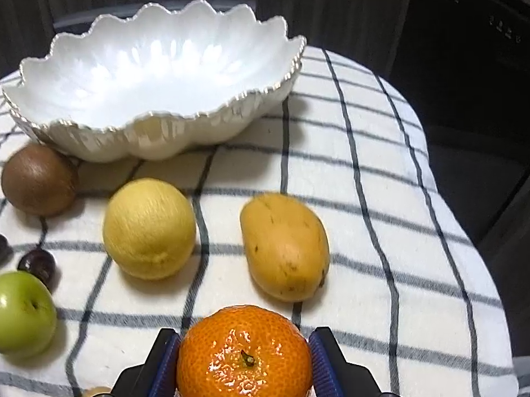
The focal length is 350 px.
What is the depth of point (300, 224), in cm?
19.4
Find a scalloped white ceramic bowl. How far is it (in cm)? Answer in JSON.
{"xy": [158, 82], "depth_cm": 35.2}
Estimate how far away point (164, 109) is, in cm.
31.4
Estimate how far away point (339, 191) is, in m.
0.259
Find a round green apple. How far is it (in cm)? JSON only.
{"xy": [14, 311], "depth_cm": 14.6}
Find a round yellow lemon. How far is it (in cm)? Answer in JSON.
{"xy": [149, 219], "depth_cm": 17.4}
